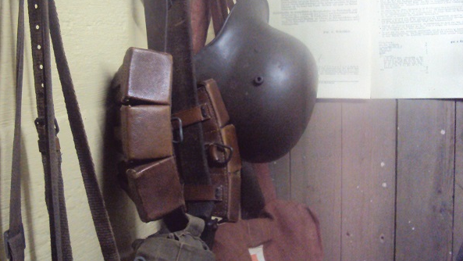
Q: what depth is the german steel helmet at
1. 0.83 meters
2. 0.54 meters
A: 1.
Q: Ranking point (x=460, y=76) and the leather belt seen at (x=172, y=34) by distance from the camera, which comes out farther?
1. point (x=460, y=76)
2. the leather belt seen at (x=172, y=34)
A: 1.
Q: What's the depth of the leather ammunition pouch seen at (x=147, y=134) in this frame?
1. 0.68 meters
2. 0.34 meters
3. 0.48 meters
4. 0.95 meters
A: 1.
